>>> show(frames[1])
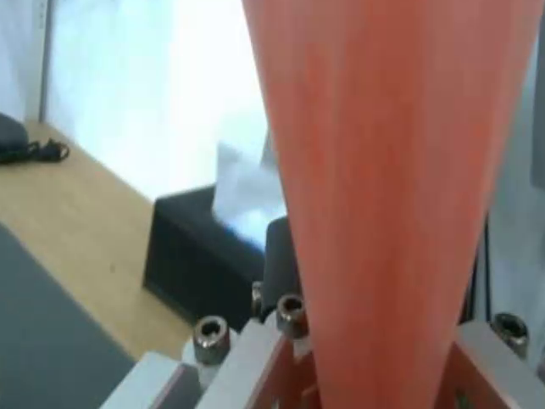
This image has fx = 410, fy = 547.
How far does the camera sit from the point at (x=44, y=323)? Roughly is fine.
454 mm.

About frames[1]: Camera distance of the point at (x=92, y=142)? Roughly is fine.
816 mm.

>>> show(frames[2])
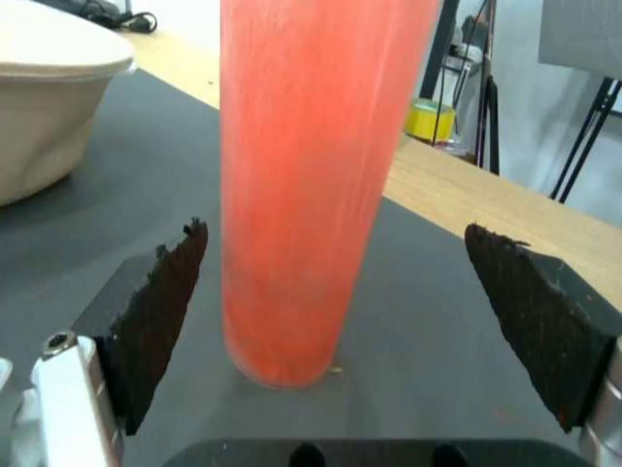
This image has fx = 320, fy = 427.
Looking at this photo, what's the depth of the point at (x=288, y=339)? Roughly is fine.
134 mm.

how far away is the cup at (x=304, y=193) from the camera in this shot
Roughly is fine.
101 mm.

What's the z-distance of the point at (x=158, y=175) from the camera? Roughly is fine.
268 mm.

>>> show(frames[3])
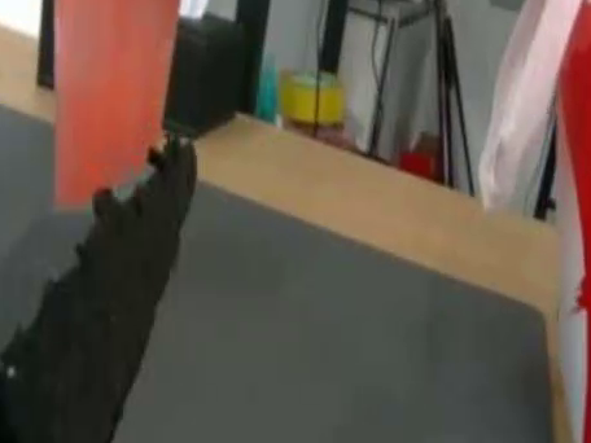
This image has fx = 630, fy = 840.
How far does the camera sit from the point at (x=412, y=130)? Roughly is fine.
2909 mm.

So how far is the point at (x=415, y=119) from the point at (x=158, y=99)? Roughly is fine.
2557 mm.

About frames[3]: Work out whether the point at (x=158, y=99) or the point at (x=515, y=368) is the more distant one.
The point at (x=515, y=368).

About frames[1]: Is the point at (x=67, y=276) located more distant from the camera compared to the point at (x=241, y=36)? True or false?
False.

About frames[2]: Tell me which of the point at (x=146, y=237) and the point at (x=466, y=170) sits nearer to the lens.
The point at (x=146, y=237).

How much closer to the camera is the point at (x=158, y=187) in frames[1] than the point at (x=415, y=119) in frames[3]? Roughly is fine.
2177 mm.

